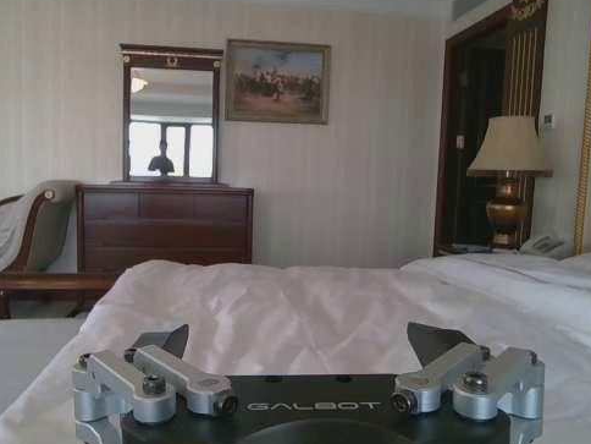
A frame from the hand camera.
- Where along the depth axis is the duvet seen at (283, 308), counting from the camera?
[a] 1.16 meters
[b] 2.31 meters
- a
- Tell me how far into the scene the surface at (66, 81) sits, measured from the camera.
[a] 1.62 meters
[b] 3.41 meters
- b
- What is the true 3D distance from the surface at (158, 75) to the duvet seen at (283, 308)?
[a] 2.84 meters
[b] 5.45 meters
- a
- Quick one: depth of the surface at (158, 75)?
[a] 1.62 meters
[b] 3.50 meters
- b
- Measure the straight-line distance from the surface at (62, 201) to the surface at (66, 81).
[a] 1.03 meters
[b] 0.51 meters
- a
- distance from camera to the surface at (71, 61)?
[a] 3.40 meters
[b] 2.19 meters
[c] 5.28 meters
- a
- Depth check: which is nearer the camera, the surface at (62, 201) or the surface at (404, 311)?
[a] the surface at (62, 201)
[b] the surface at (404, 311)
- b
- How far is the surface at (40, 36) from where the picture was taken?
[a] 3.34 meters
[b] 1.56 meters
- a
